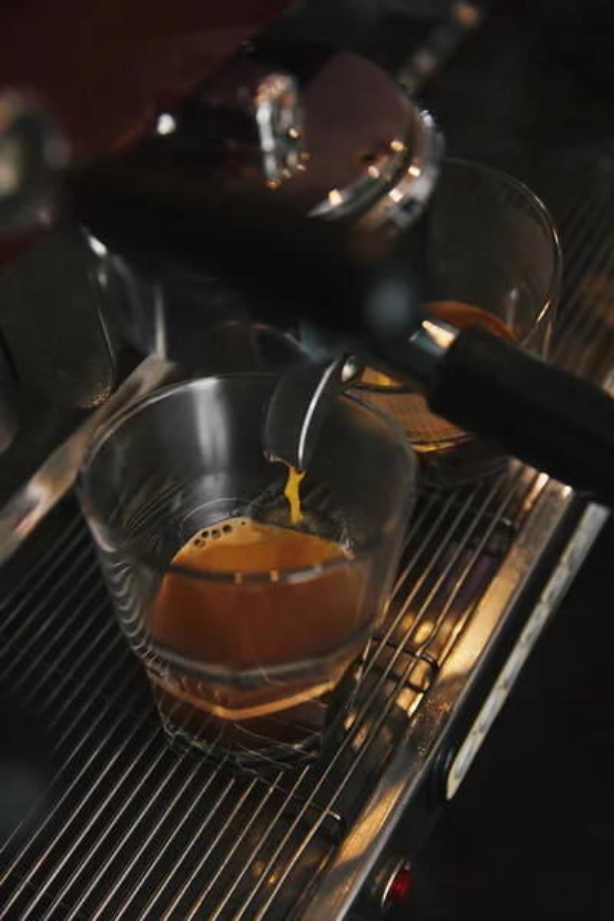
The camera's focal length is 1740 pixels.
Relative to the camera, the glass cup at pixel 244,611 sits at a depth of 39 cm.
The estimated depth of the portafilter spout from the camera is 41 cm.
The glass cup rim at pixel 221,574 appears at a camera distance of 38 cm.
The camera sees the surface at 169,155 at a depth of 40 cm.
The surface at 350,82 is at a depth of 42 cm.
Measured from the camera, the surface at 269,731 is 42 cm away.
